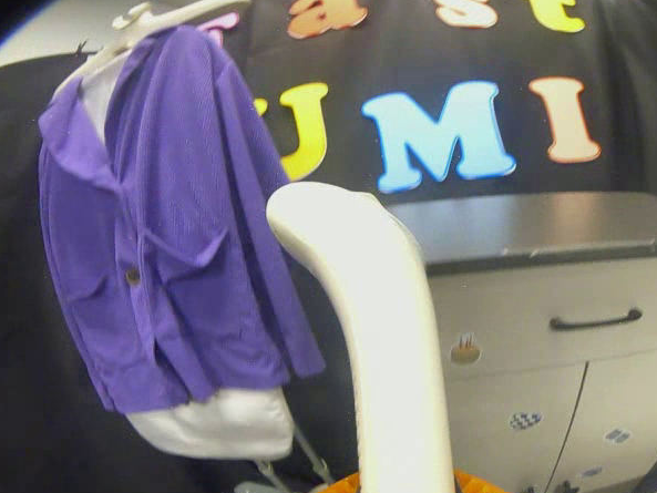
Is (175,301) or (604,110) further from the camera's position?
(604,110)

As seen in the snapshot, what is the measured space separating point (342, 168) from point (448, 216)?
16.99 inches

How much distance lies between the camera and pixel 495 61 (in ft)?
2.553

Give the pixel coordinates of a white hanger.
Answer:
(155, 22)

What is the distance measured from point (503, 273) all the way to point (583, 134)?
2.521 ft

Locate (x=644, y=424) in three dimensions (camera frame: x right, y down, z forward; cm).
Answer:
(50.5, 31.0, 35.0)

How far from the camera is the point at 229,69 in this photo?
0.401 metres

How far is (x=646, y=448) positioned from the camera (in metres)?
0.367

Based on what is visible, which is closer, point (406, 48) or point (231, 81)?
point (231, 81)

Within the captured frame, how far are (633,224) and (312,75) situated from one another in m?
0.835

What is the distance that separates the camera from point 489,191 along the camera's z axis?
83.5 centimetres

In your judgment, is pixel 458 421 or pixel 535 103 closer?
pixel 458 421

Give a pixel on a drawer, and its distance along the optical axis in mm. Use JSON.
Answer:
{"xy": [587, 339], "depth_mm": 321}

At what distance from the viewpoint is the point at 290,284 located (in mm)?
426

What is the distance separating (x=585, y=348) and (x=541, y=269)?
141mm

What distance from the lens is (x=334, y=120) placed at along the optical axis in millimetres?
882

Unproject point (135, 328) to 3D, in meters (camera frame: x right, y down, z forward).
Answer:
(-0.266, 0.107, 0.432)

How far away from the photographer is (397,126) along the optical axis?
2.808 feet

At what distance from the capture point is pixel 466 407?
385mm
